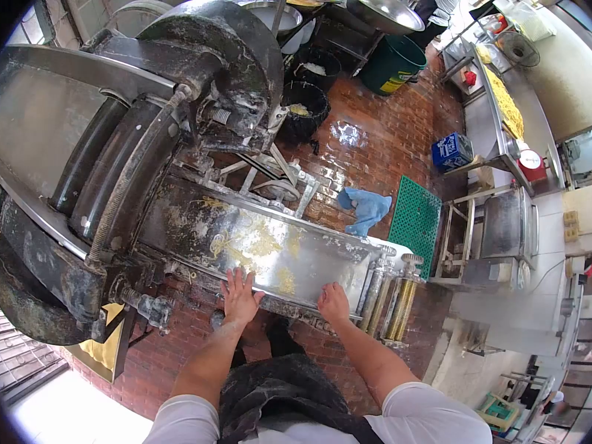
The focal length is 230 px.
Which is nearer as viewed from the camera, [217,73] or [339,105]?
[217,73]

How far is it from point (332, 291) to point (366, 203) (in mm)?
354

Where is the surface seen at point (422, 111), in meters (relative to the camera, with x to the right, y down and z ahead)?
(1.393, -1.243, 2.047)

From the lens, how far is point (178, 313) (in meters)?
1.208

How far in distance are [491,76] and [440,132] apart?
1010mm

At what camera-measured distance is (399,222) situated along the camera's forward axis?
167.6 centimetres

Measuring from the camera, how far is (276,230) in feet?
2.612

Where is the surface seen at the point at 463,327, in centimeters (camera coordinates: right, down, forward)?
(151.4, 96.8, 149.4)

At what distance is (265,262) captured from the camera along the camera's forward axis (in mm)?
766

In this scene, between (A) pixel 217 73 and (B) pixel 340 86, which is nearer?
(A) pixel 217 73

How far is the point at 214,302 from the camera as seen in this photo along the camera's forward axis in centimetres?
129.7

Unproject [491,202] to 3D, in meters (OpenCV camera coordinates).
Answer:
(1.538, -0.160, 1.304)

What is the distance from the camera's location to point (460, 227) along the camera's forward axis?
1.767 metres

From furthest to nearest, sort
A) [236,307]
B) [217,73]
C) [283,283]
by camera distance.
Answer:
[283,283], [236,307], [217,73]

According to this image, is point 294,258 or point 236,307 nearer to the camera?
point 236,307

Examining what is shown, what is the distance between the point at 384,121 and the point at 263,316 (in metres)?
1.925

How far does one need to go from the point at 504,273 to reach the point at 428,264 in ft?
2.499

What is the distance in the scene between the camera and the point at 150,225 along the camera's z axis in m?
0.738

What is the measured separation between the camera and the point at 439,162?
1791mm

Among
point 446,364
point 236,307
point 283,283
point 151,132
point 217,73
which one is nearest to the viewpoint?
point 151,132

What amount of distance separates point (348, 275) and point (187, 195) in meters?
0.664

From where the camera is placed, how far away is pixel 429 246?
1.725m

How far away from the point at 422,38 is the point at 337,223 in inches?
79.39
